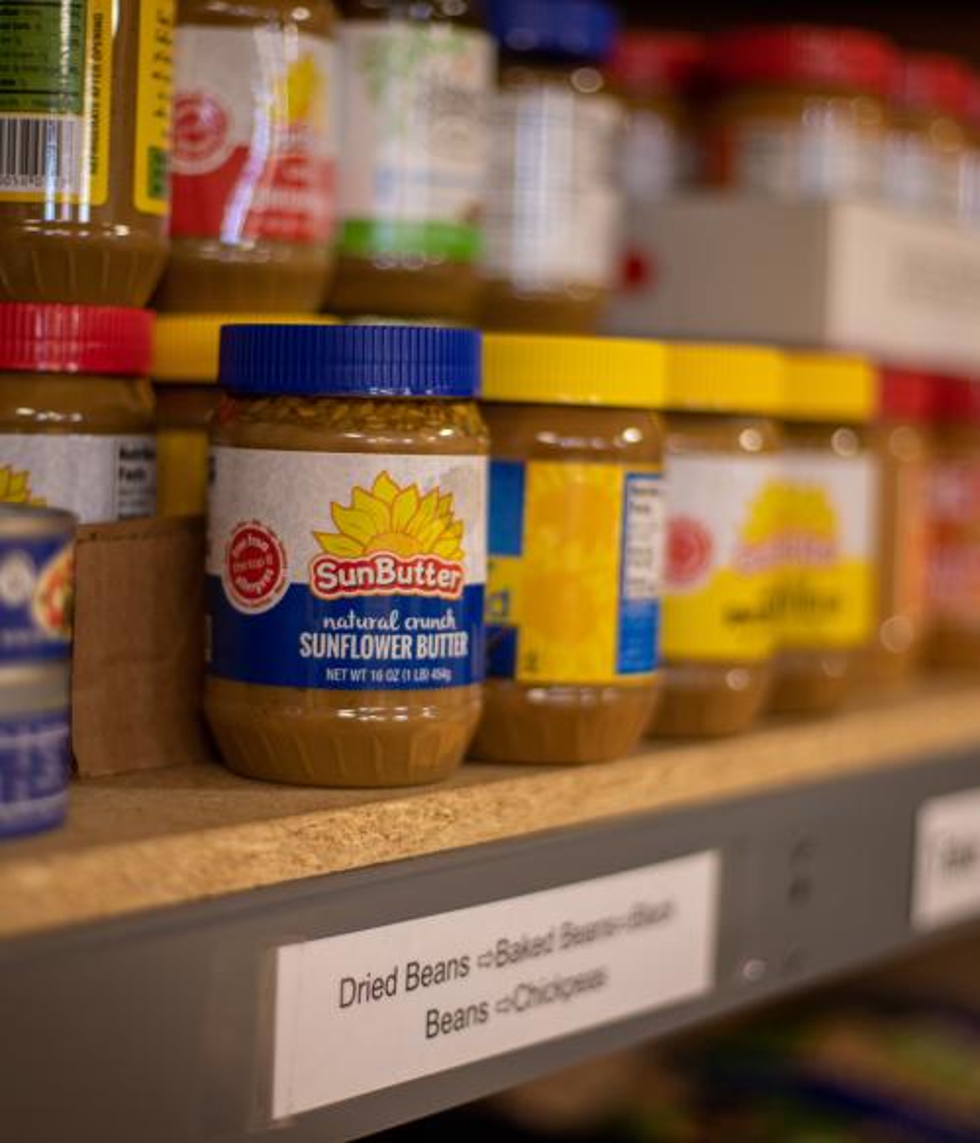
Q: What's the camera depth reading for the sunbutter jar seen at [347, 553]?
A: about 83.2 centimetres
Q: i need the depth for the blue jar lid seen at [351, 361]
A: about 83.2 centimetres
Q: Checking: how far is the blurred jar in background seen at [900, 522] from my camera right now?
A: about 114.9 centimetres
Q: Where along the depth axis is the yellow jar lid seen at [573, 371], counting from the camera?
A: about 90.5 centimetres
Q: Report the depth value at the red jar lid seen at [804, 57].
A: about 111.8 centimetres
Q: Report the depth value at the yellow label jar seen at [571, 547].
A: about 90.1 centimetres
